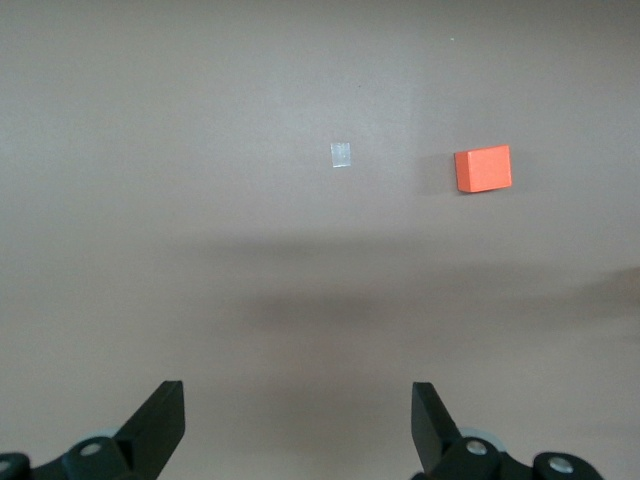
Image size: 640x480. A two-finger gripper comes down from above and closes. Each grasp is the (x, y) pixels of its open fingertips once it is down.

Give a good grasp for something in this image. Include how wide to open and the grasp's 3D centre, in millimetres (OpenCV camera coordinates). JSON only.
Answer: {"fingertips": [[474, 144], [477, 193]], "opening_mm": 62, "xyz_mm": [194, -95, 490]}

